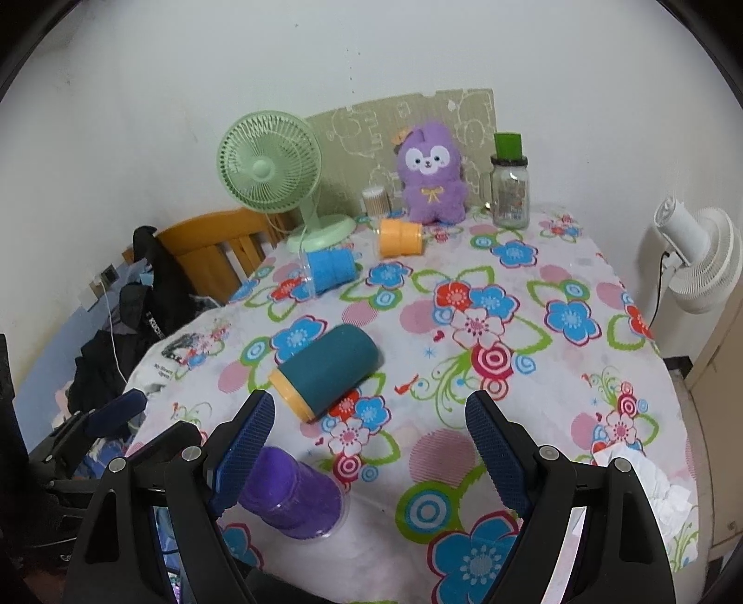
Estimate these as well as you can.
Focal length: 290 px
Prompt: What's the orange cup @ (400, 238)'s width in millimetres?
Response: Best guess: 72mm.

